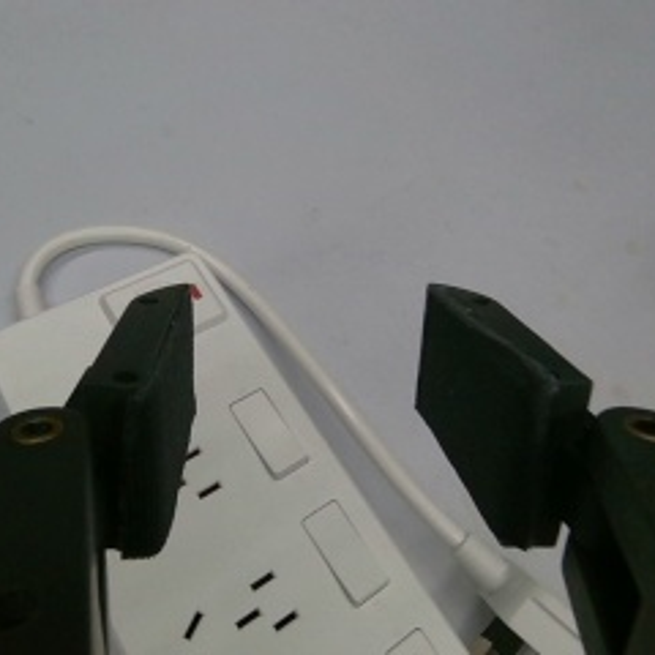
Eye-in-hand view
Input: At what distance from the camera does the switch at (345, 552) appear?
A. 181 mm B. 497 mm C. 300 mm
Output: A.
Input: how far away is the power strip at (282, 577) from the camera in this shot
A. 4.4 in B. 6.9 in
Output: B.
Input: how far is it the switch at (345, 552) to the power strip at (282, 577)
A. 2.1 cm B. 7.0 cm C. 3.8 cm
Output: A.
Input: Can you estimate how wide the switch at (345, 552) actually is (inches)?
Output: 0.5 in
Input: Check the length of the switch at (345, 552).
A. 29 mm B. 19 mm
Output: A.
